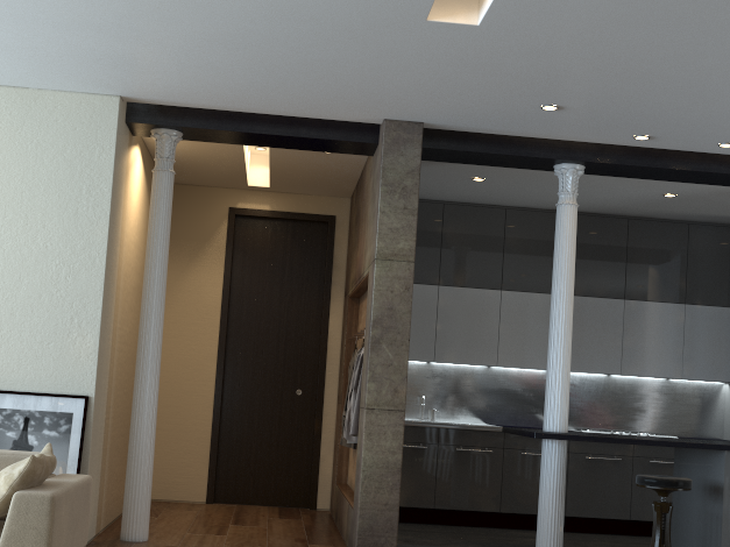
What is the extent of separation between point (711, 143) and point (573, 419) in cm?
374

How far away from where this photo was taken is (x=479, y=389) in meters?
10.0

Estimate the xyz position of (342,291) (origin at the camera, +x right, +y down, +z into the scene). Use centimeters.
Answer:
(-21, 17, 989)

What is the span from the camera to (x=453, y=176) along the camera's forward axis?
8.75 m

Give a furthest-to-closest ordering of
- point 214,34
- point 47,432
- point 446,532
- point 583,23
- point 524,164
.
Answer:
point 446,532, point 524,164, point 47,432, point 214,34, point 583,23

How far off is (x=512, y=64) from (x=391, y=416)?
96.7 inches

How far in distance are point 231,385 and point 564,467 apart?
363cm

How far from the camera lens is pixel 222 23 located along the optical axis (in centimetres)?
546

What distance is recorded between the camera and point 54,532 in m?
4.53

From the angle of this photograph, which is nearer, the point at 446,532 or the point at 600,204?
the point at 446,532

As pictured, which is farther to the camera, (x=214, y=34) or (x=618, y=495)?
(x=618, y=495)

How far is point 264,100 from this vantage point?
685cm

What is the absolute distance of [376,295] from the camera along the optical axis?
6959mm

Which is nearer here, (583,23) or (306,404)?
(583,23)

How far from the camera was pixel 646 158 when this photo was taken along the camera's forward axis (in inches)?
297

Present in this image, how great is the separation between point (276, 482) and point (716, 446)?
4.28 metres

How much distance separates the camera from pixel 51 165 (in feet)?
22.5

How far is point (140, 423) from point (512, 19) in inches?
150

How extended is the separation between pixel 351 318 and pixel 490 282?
1.43 meters

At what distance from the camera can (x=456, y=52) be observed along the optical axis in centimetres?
567

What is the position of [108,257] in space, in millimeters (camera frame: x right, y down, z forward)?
(-1715, -104, 6915)

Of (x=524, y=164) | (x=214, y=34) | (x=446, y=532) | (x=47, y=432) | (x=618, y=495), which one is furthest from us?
(x=618, y=495)

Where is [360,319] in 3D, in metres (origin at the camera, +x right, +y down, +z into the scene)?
(-0.04, 0.41, 9.11)
